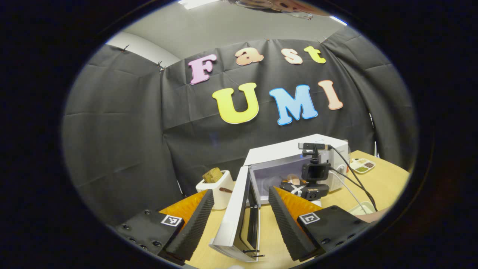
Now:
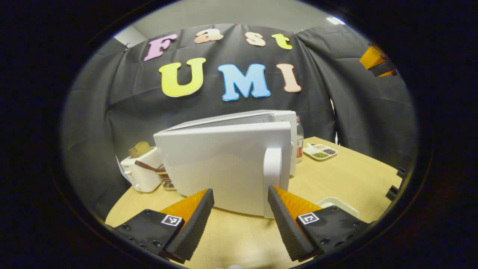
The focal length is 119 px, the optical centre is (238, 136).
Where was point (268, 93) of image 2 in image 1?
[315, 114]
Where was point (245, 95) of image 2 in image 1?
[297, 118]
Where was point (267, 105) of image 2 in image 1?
[316, 125]
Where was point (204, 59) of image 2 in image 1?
[254, 85]
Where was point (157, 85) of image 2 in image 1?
[214, 111]
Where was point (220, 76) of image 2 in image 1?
[272, 101]
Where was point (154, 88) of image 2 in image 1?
[212, 115]
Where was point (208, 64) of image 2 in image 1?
[259, 89]
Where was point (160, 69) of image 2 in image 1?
[214, 95]
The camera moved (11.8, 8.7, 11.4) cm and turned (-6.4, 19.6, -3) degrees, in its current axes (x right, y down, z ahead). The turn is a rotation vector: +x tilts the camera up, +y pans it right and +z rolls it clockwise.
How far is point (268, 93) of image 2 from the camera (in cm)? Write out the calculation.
In image 1: (315, 114)
Lens distortion: too large to triangulate
Estimated depth ≈ 82.0 cm
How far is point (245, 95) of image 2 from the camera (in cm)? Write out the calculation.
In image 1: (297, 118)
Lens distortion: too large to triangulate
Estimated depth ≈ 79.5 cm
